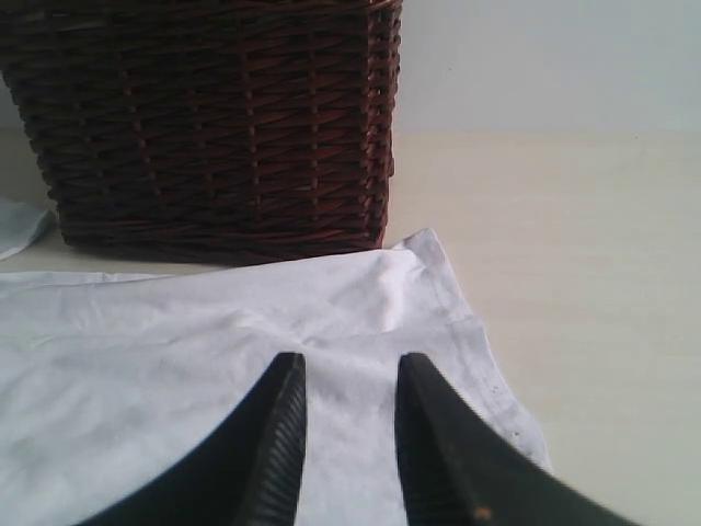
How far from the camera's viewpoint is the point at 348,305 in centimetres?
40.3

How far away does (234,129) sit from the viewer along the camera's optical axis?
0.384m

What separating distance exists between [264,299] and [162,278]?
0.084 metres

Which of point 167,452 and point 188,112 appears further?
point 188,112

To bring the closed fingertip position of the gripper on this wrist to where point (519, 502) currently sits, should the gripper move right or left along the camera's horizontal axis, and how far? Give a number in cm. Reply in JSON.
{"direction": "right", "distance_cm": 2.1}

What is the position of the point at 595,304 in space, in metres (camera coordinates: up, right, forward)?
(-0.047, 0.189, 0.418)

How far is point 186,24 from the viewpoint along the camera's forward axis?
13.36 inches

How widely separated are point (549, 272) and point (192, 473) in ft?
1.388

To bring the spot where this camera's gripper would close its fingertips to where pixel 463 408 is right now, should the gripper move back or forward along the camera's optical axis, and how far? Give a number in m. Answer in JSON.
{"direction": "back", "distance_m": 0.027}

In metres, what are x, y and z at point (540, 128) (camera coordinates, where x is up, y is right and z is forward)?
(0.146, 0.245, 0.694)

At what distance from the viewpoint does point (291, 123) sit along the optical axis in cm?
37.8

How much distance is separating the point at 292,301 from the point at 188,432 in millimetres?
122

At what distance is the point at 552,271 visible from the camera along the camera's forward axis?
1.484ft

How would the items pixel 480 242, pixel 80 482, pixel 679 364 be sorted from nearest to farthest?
pixel 80 482 < pixel 679 364 < pixel 480 242

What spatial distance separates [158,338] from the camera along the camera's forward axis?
37.7 cm

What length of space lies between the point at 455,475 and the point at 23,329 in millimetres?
398

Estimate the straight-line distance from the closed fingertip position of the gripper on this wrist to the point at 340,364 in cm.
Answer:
24.1

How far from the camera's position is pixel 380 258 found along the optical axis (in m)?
0.445

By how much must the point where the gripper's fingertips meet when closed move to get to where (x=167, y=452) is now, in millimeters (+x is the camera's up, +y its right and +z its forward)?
(-85, -101, 185)

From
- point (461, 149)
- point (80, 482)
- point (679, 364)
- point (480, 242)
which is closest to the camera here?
point (80, 482)

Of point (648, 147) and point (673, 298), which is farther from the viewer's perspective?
point (648, 147)

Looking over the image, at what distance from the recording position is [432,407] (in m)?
0.091

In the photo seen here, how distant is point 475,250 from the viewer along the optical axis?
47.6cm

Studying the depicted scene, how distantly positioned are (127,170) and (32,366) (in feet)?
0.500

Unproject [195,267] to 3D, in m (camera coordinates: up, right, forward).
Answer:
(-0.021, -0.129, 0.455)

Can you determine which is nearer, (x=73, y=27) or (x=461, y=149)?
(x=73, y=27)

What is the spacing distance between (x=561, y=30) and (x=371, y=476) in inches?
21.40
